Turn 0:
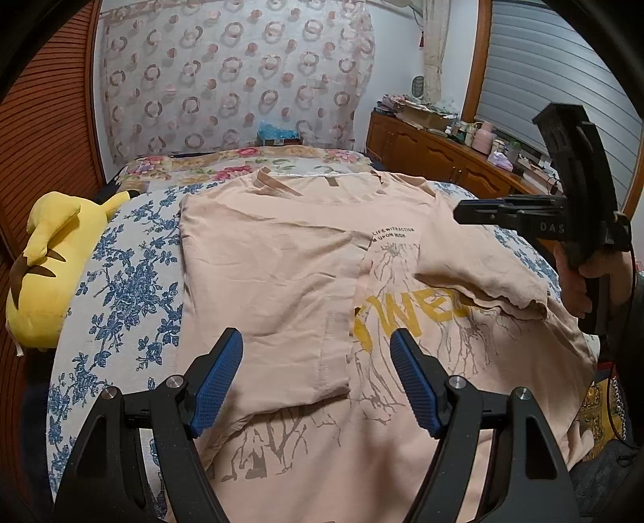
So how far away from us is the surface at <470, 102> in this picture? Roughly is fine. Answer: Estimated at 131 cm.
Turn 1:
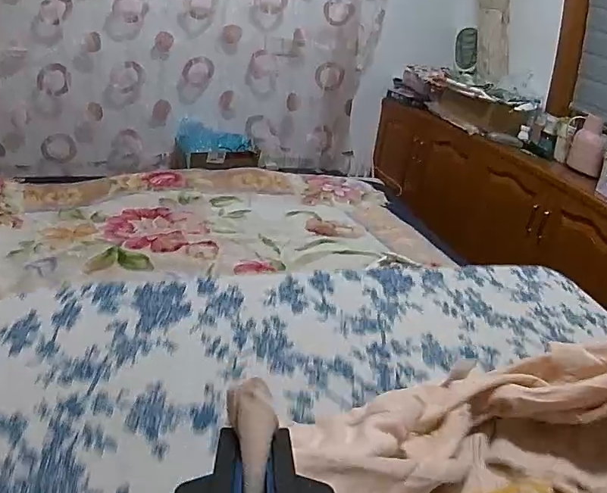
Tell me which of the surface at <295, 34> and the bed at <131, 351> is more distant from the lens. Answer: My answer is the surface at <295, 34>.
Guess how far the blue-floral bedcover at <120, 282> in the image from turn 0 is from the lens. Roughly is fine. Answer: 18 cm or so.
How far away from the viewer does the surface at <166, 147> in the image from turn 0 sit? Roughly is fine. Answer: 153 cm, roughly.
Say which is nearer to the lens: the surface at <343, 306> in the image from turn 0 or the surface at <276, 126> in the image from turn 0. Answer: Pretty sure it's the surface at <343, 306> in the image from turn 0.
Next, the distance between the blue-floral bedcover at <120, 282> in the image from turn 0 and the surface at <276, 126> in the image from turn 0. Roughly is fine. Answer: The distance is about 197 cm.
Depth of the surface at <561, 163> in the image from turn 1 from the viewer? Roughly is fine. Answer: 166 cm or so.
